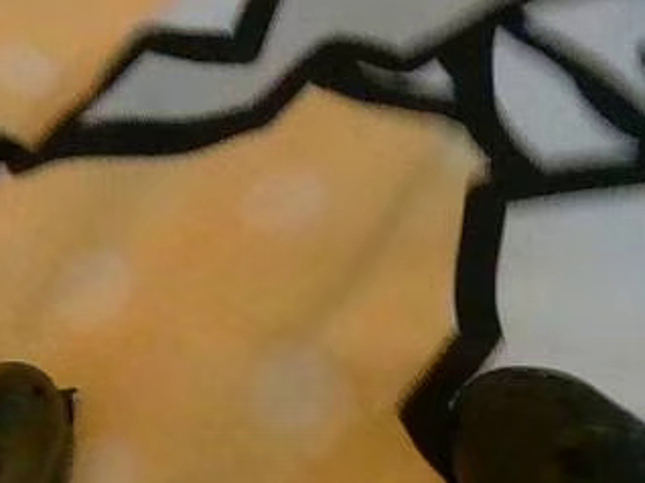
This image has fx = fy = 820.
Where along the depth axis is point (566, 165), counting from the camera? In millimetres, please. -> 134 mm
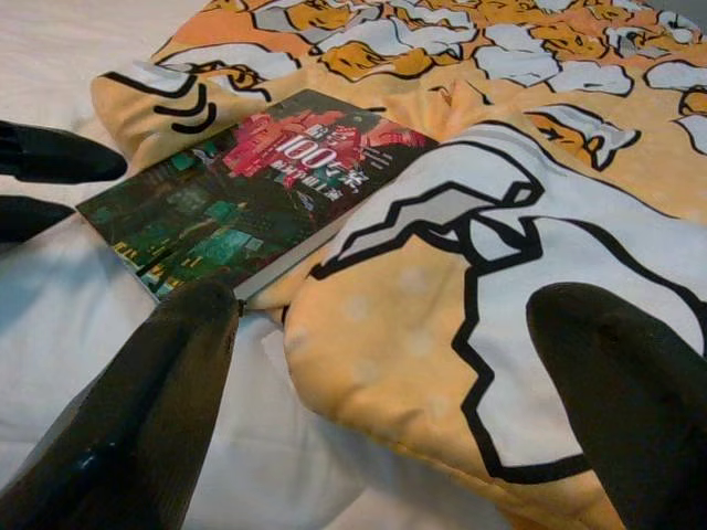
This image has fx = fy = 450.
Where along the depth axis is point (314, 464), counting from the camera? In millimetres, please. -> 213 mm
